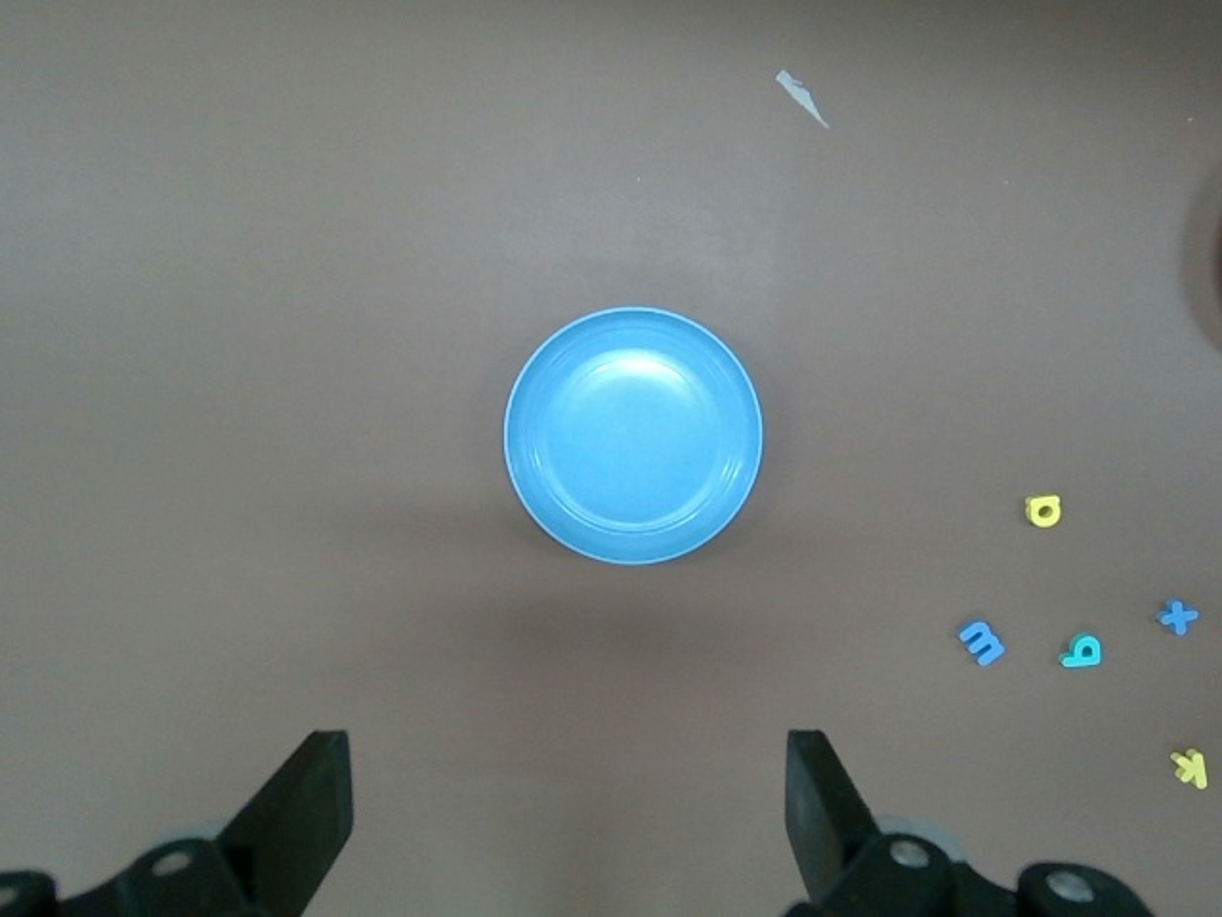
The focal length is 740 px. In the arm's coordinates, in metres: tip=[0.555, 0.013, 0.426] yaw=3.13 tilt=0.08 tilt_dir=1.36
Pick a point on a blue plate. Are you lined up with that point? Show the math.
Blue plate: at (631, 436)
Where the gripper would land: (612, 456)
Error right in the picture: about 0.015 m
Error up in the picture: about 0.015 m
Picture right, in the arm's axes = (cos(yaw), sin(yaw)) = (cos(3.13), sin(3.13)) = (-1.000, 0.012)
Picture up, in the arm's axes = (-sin(yaw), cos(yaw)) = (-0.012, -1.000)
Move = error right * picture right + error up * picture up = 0.015 * (-1.000, 0.012) + 0.015 * (-0.012, -1.000) = (-0.015, -0.015) m
Target = tip + move = (0.555, 0.013) + (-0.015, -0.015) = (0.540, -0.002) m
Length of the move = sqrt((-0.015)^2 + (-0.015)^2) = 0.021 m
Lined up (within 0.02 m)? 0.021 >= 0.02, so no
